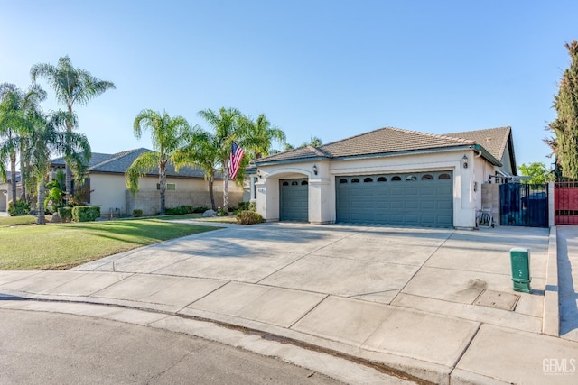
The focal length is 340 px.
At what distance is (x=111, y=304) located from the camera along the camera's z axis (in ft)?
23.6

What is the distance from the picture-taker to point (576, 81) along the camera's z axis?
22.3 meters

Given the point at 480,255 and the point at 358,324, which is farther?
the point at 480,255

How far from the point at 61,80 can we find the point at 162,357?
24.8m

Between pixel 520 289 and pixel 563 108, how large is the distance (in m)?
23.4

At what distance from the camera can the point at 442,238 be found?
11867mm

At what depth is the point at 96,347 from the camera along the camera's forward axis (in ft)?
16.5

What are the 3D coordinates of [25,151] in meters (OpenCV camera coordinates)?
(-14.94, -2.36, 19.41)

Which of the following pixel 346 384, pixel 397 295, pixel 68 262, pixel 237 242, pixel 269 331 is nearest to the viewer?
pixel 346 384

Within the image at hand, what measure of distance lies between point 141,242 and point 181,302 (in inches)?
261

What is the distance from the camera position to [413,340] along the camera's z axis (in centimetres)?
495

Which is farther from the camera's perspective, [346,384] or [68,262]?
[68,262]

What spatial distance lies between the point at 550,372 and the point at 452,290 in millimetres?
2662

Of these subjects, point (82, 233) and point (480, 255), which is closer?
point (480, 255)

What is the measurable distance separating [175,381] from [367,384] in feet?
7.39

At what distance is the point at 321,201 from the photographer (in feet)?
56.9

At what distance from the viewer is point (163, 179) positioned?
87.1 ft

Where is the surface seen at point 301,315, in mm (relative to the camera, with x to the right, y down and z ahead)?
(215, 2170, 6043)

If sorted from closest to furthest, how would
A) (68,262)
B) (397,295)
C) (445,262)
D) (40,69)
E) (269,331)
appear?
(269,331) < (397,295) < (445,262) < (68,262) < (40,69)

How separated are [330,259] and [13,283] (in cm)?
822

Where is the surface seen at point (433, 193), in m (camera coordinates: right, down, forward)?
(6.44, 0.04, 15.30)

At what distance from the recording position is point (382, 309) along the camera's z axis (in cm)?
599

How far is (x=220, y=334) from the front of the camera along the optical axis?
5.54m
